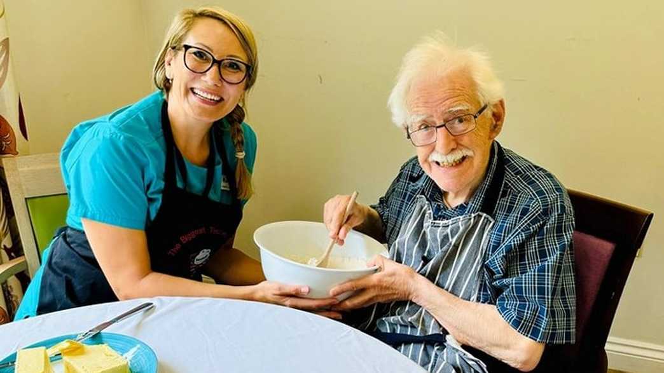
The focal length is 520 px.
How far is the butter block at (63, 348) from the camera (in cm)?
82.9
